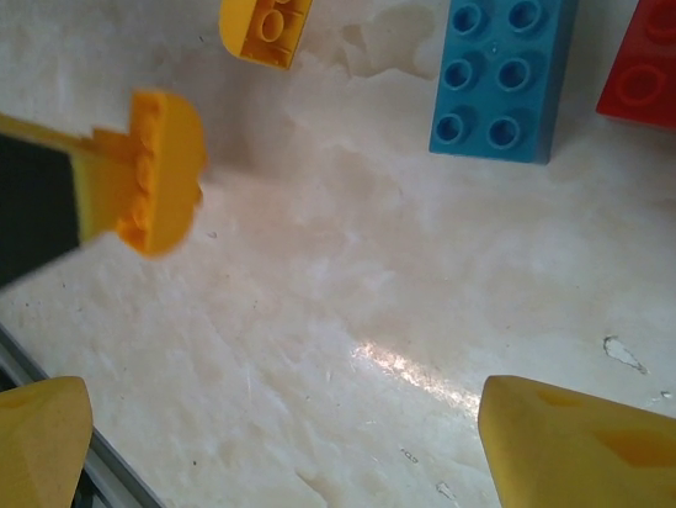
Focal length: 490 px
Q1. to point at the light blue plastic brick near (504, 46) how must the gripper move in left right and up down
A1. Correction is 2.5 in to the right and 2.2 in up.

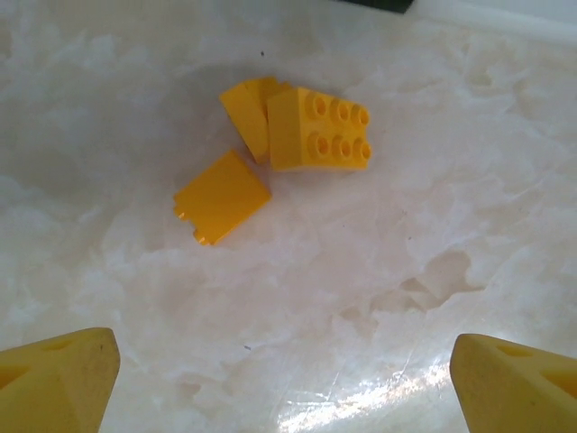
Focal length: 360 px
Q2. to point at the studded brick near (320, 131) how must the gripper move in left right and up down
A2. Correction is 0.6 in to the right and 1.6 in up.

